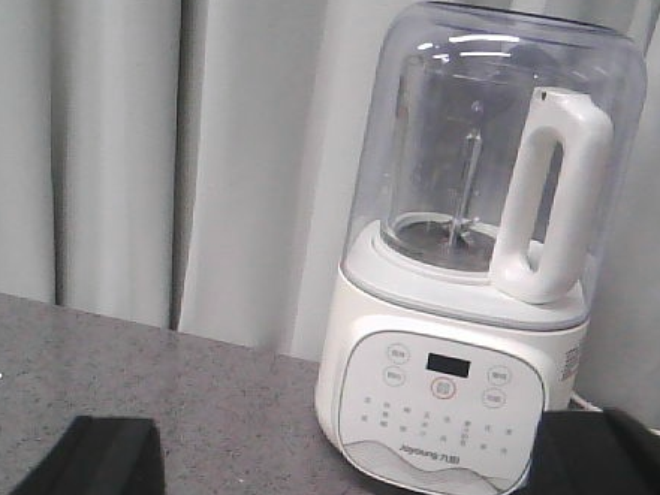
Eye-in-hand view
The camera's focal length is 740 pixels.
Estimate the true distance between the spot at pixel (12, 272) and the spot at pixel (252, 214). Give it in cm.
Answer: 28.3 cm
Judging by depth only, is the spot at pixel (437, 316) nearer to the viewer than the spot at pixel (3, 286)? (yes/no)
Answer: yes
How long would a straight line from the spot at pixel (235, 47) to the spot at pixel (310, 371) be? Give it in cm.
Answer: 31.9 cm
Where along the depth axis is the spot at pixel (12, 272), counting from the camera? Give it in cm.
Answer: 81.1 cm
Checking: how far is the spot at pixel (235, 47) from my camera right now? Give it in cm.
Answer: 67.2 cm
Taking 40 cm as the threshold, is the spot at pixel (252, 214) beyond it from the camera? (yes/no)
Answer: yes
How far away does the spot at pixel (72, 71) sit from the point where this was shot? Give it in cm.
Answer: 74.7 cm
